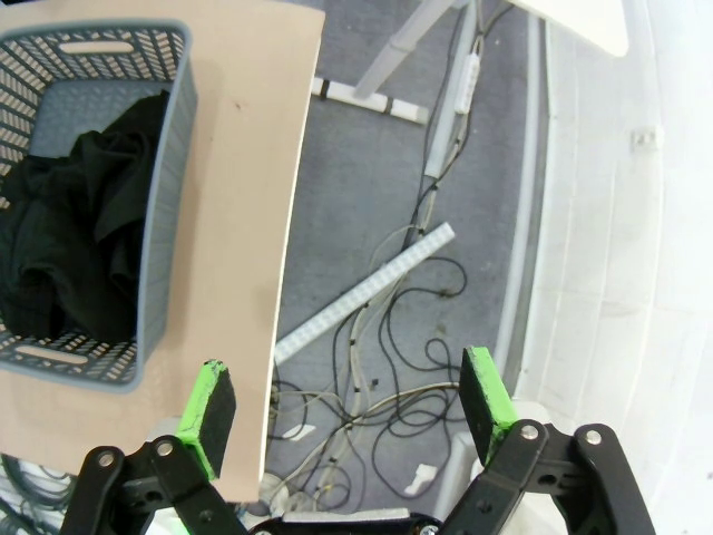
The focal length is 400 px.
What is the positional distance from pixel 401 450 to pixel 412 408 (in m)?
0.178

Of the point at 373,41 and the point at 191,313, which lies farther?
the point at 373,41

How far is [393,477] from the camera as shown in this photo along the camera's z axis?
4.756 ft

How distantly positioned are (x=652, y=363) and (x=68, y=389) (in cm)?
125.7

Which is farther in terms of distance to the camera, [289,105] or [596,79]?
[596,79]

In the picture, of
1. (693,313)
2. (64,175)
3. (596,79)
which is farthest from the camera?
(596,79)

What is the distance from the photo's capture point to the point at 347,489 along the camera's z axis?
1407 mm

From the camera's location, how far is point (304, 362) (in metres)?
1.335

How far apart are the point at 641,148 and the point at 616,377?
695 millimetres

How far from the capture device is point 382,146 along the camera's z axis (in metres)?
1.353

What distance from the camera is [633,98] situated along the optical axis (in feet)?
3.275

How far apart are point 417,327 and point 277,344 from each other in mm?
491

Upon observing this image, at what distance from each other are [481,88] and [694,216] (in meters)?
0.939

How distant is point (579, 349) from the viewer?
1.186 meters

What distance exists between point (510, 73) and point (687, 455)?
149.8 centimetres

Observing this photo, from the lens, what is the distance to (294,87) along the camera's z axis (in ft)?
1.330

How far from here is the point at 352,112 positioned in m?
1.319

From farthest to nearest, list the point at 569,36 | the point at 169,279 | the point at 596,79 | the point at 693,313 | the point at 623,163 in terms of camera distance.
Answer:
the point at 569,36
the point at 596,79
the point at 623,163
the point at 693,313
the point at 169,279

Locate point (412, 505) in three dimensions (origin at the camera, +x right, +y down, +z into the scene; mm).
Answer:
(230, 940, 1491)

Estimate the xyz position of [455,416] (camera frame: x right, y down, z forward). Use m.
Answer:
(0.379, 0.535, 1.483)

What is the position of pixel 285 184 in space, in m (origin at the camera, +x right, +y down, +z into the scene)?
(-0.075, -0.098, 0.413)

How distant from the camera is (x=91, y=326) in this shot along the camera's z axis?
0.301m

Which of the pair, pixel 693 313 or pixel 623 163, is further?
pixel 623 163
